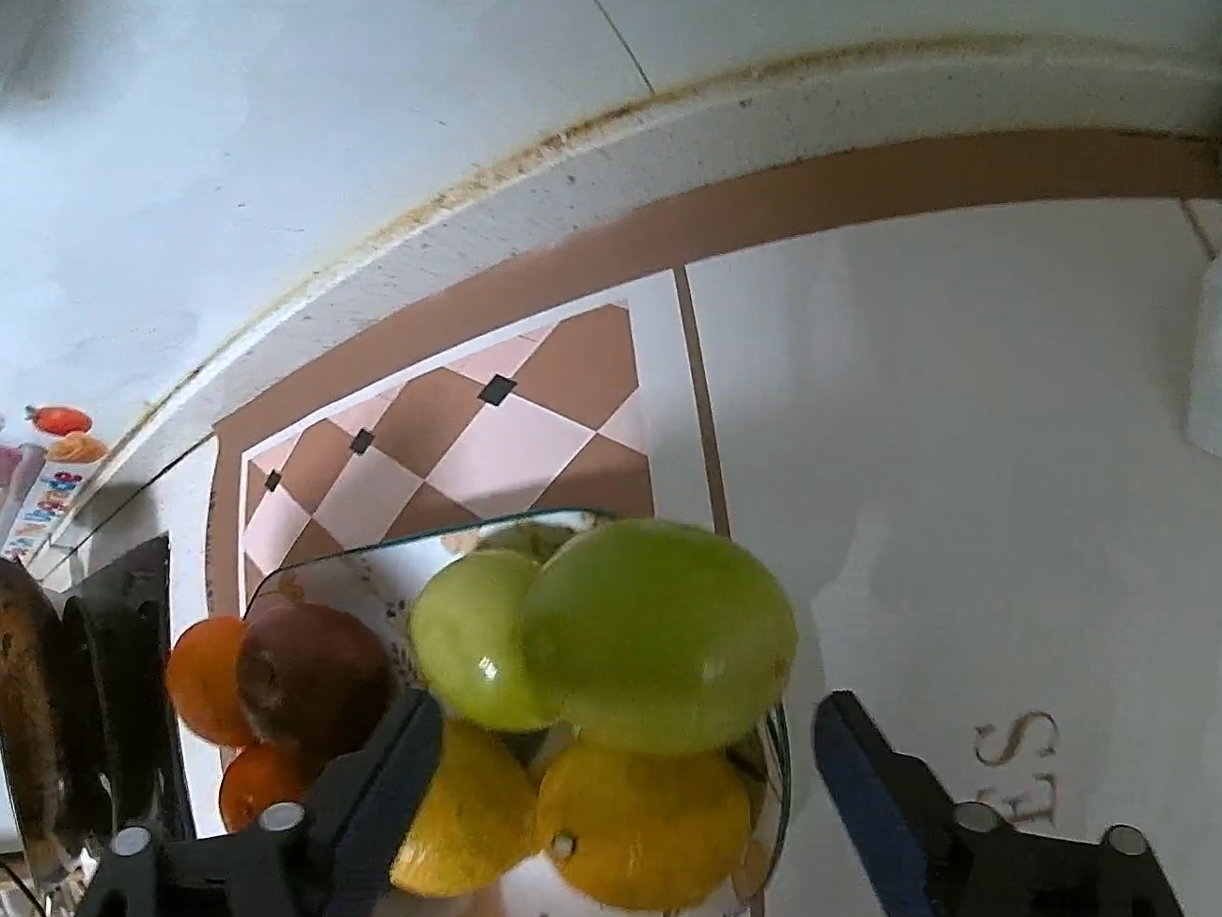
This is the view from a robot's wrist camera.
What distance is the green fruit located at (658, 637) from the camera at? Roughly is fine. Roughly 11 centimeters.
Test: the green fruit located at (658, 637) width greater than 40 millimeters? Yes.
